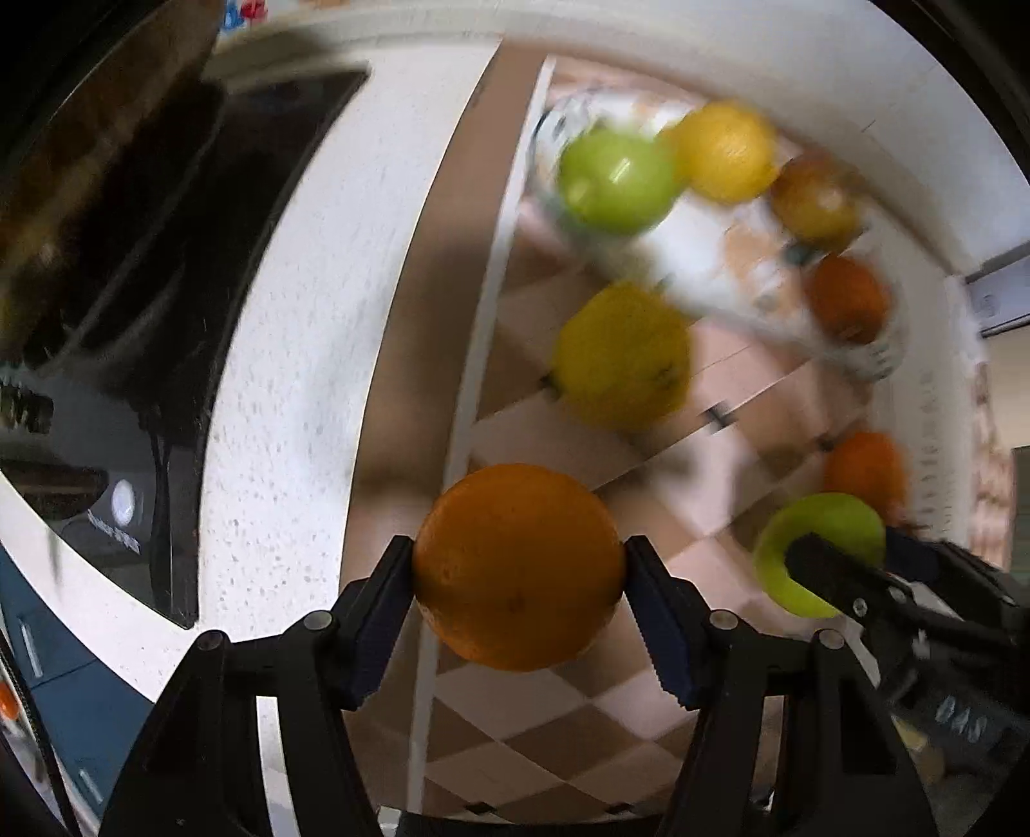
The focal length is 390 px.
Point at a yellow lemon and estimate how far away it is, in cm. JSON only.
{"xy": [620, 367], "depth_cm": 11.9}
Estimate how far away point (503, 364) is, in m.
0.17
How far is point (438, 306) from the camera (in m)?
0.17
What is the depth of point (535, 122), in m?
0.16
